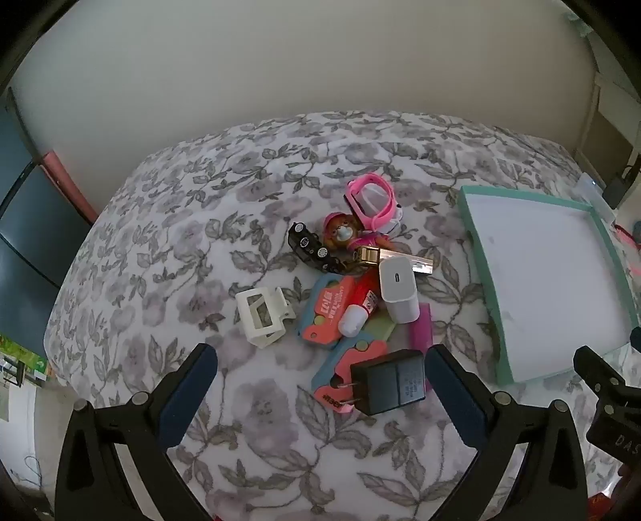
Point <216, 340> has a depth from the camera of 24.2 cm.
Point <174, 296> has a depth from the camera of 28.3 cm.
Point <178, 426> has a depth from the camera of 6.1 cm.
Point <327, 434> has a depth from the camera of 17.9 cm.
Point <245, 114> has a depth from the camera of 52.6 cm.
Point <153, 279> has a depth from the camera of 30.8 cm.
